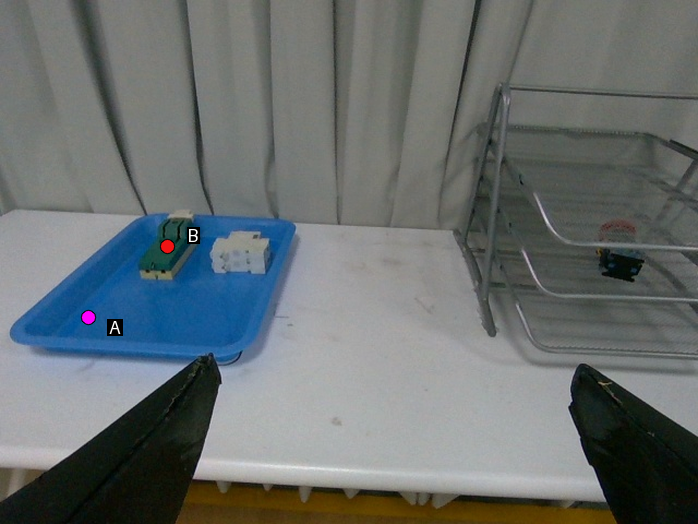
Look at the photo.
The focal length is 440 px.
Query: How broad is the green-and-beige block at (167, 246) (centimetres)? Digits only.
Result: 5.7
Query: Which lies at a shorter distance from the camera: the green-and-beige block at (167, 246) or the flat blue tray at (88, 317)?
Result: flat blue tray
